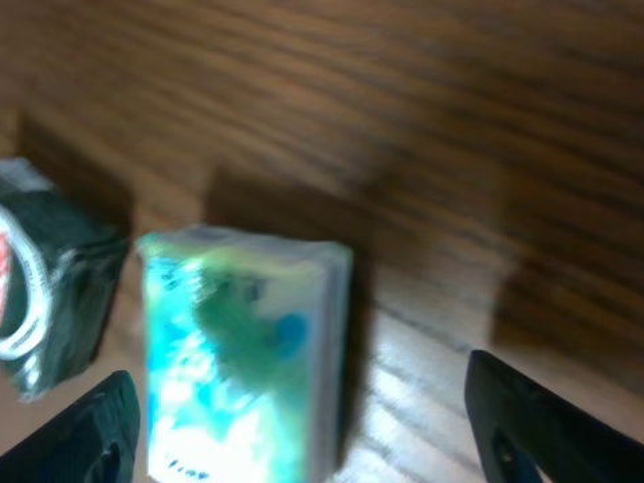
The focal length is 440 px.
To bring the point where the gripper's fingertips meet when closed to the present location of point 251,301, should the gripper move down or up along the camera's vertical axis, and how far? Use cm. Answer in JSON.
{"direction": "up", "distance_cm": 2.1}

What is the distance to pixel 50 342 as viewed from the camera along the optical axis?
0.14 meters

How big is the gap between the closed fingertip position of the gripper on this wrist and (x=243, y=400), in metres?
0.01

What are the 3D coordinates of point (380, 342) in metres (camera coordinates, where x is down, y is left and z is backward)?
(0.028, -0.016, -0.120)

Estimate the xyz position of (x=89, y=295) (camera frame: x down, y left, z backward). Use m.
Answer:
(0.018, 0.078, -0.140)

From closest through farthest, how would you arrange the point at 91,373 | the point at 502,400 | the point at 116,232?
the point at 502,400 → the point at 116,232 → the point at 91,373

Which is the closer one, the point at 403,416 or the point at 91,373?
the point at 403,416

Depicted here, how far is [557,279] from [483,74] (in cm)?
4.9

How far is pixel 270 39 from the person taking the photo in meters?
0.12

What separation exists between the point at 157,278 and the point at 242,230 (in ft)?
0.10

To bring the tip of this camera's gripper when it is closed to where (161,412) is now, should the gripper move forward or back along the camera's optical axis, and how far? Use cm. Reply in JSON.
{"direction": "forward", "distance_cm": 2.0}

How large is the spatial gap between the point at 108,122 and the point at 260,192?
6.3 cm

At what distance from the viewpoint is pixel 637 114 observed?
0.298 feet

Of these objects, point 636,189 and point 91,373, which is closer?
point 636,189

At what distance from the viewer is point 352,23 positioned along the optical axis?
10.7 centimetres

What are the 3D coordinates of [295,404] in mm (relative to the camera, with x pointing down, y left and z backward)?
(37, 6, -98)

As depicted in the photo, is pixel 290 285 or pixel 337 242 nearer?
pixel 290 285

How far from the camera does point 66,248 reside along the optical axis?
5.09 inches

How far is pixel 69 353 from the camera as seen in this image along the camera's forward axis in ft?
0.47

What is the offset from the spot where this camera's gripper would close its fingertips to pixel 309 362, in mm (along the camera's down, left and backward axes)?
(-7, -5, -2)

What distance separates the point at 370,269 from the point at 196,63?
7.8 centimetres

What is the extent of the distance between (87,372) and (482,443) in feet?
0.49

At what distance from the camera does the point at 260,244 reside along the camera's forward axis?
11.3 centimetres

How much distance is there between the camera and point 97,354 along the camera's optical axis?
16.4cm

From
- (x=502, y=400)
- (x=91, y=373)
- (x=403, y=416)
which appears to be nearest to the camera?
(x=502, y=400)

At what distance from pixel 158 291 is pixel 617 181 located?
0.11 metres

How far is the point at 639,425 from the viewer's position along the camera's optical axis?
0.10 meters
